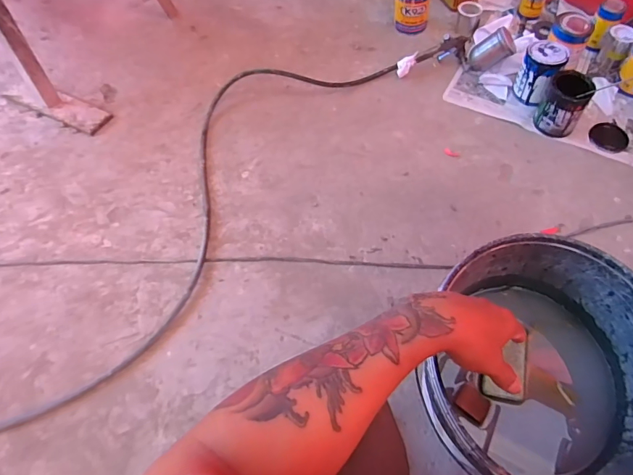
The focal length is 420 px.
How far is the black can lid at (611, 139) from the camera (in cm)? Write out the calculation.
Edges: (588, 137), (628, 137)
Physical size ~ 10.5 cm
Size in the image = 628 - 588 = 40 px
Depth = focal length * physical size / size in the image = 420 * 10.5 / 40 = 110.2 cm
